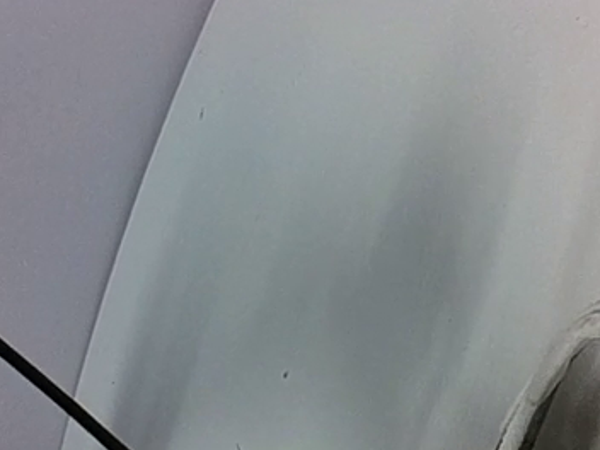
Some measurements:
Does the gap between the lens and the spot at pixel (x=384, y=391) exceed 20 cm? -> yes
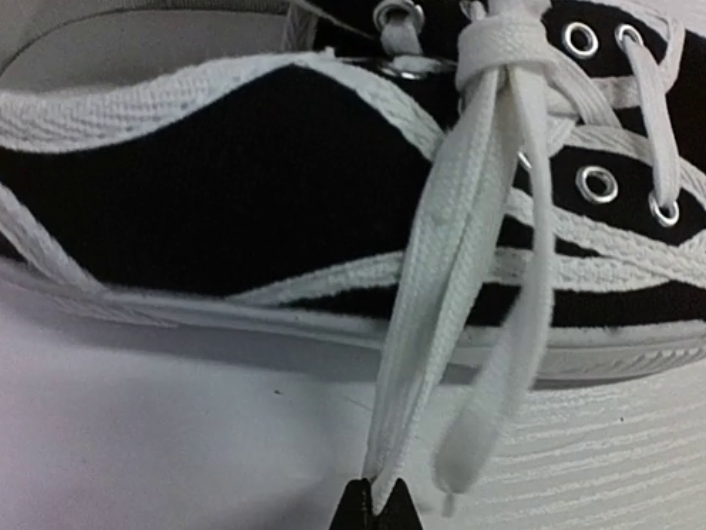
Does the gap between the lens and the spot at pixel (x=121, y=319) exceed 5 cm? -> yes
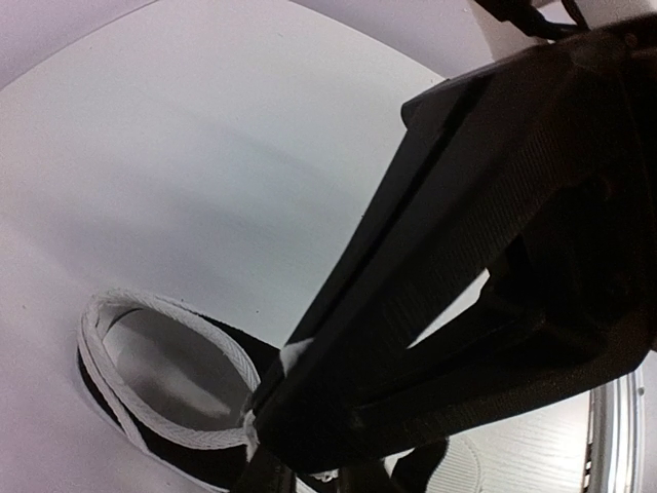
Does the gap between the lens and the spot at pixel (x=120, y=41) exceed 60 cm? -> no
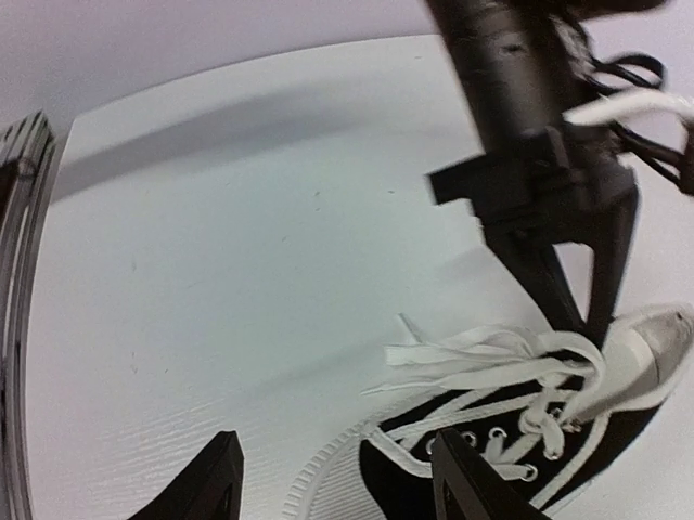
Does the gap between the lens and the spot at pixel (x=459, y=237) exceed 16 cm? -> yes
